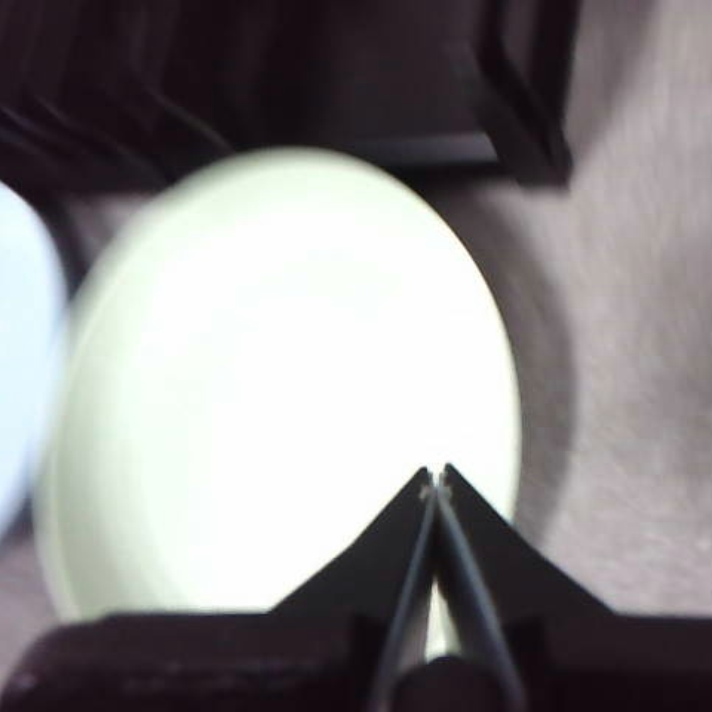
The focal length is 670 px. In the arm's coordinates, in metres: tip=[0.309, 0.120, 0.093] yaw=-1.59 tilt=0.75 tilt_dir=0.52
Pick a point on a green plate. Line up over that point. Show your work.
Green plate: at (279, 386)
Going straight down, the gripper lands at: (552, 502)
Error right in the picture ≈ -0.104 m
Error up in the picture ≈ 0.043 m
Picture right, in the arm's axes = (cos(yaw), sin(yaw)) = (cos(-1.59), sin(-1.59)) = (-0.019, -1.000)
Picture up, in the arm's axes = (-sin(yaw), cos(yaw)) = (1.000, -0.019)
Move = error right × picture right + error up × picture up = -0.104 × (-0.019, -1.000) + 0.043 × (1.000, -0.019) = (0.045, 0.103) m
Goal = tip + move = (0.309, 0.120) + (0.045, 0.103) = (0.354, 0.223) m
Distance to move = √(0.045² + 0.103²) = 0.112 m
Already lined up (within 0.02 m)? 0.112 ≥ 0.02, so no
